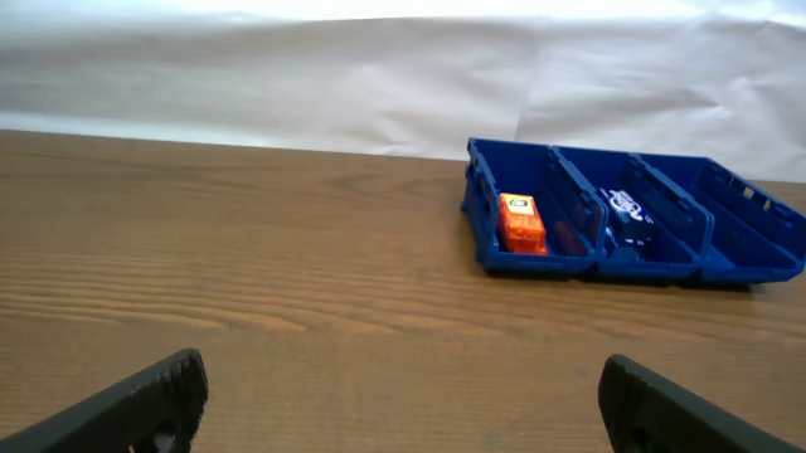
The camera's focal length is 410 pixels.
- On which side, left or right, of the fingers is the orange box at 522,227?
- right
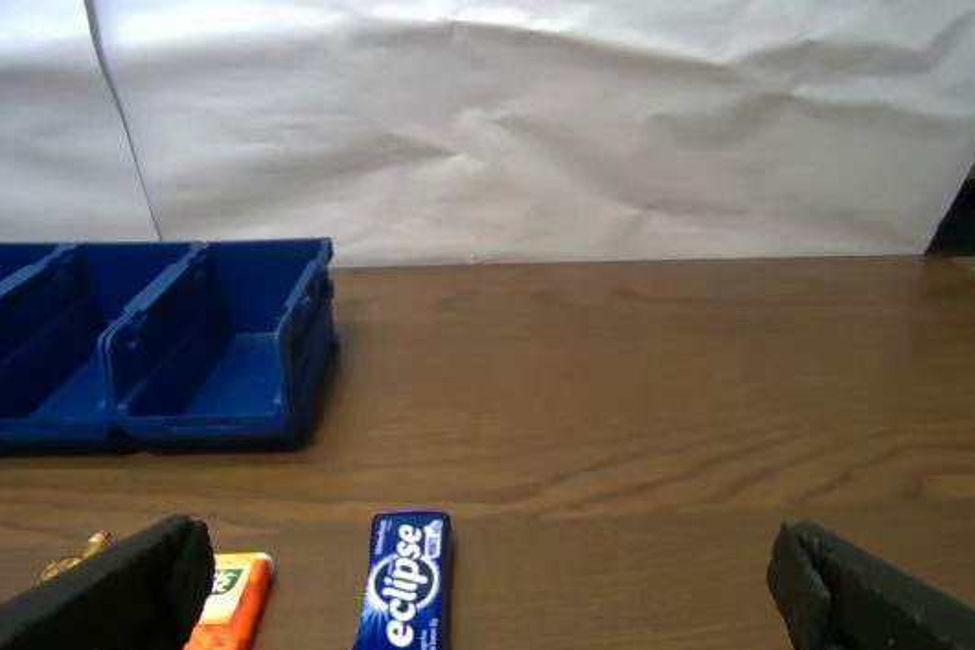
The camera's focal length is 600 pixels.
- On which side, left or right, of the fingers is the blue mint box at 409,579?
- left
